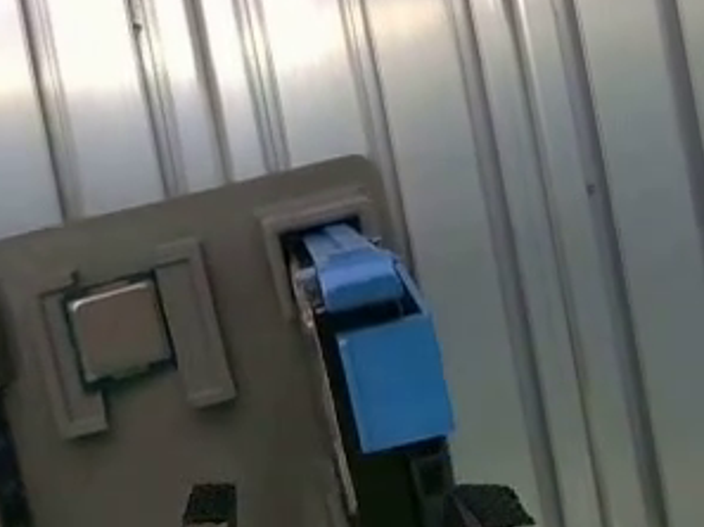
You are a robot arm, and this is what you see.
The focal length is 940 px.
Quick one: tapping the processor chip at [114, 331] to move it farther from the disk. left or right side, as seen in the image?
Right
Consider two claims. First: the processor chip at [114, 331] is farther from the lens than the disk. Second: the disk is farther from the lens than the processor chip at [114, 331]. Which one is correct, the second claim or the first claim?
The first claim
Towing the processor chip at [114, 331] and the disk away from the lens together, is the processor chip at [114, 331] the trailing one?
No
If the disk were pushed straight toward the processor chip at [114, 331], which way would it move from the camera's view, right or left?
Left
